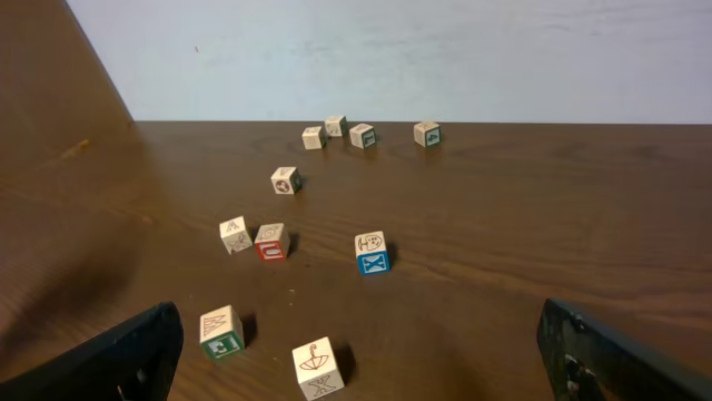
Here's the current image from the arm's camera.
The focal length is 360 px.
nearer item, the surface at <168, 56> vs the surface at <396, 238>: the surface at <396, 238>
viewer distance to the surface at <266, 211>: 500 mm
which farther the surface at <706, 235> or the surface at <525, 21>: the surface at <525, 21>
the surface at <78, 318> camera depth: 400 mm
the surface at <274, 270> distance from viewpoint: 403 mm
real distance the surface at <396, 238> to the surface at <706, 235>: 288 mm
